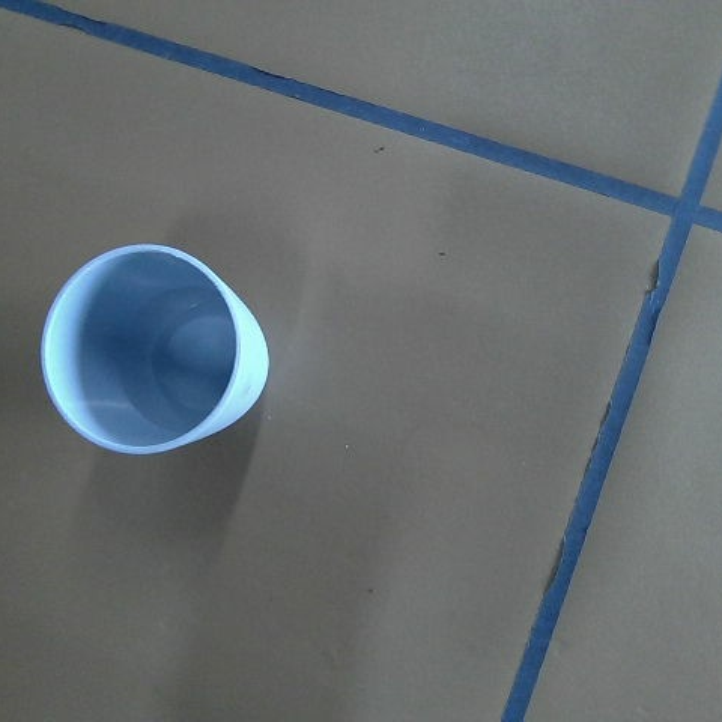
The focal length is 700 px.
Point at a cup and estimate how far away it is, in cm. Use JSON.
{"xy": [154, 352], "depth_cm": 35.1}
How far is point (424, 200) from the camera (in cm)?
36.2
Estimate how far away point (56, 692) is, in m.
0.360
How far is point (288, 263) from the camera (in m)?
0.366
